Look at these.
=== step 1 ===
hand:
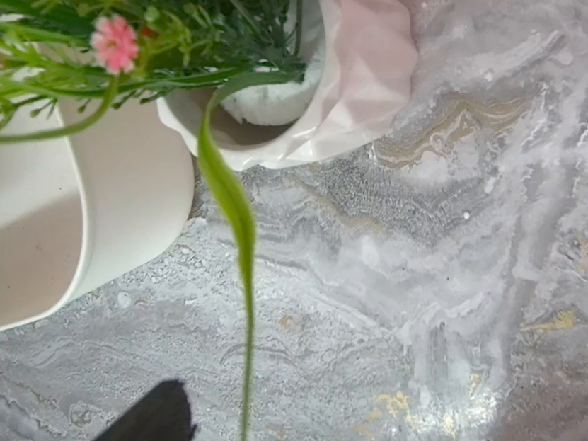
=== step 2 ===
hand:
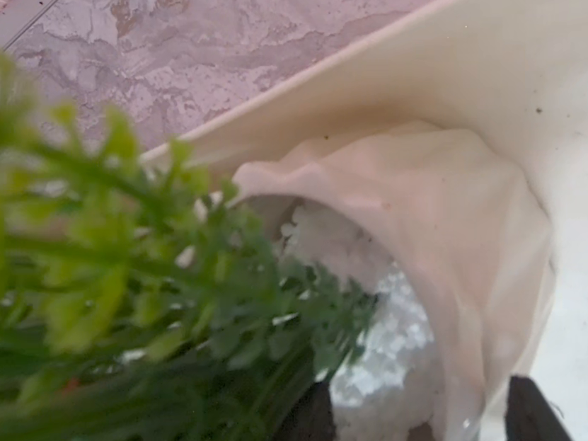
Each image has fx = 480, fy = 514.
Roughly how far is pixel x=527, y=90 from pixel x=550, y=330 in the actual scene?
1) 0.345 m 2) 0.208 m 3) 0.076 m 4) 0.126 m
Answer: 3
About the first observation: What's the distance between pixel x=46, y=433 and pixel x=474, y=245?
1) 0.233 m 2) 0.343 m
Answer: 2
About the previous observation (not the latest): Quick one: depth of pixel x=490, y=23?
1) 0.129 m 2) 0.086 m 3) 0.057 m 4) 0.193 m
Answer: 4
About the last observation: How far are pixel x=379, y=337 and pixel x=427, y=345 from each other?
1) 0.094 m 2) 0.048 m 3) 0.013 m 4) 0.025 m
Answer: 3
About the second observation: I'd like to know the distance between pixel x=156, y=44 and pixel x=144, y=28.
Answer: 0.011 m
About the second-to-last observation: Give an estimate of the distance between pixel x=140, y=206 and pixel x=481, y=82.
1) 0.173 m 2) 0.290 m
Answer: 1
